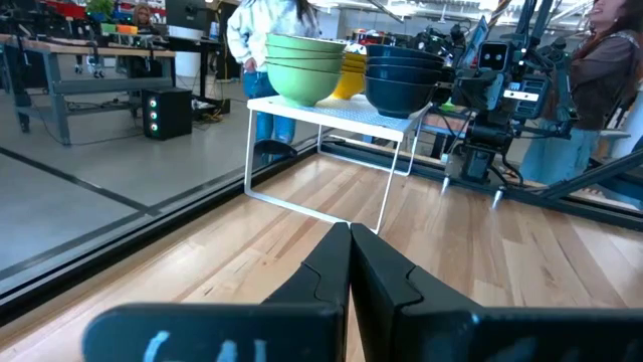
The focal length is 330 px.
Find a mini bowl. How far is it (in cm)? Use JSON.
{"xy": [407, 74], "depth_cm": 45.9}
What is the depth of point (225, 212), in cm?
47.4
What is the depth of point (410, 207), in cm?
57.9
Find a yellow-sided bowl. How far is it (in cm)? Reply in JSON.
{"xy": [352, 80], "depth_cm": 59.7}
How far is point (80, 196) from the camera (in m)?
2.122
